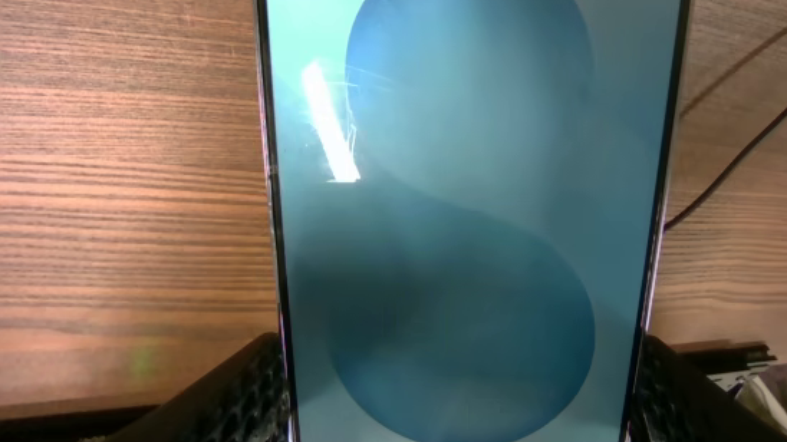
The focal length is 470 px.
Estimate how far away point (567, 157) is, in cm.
8.0
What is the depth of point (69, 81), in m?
0.177
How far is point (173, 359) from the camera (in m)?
0.311
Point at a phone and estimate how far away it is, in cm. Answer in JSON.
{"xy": [470, 58], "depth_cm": 7.5}
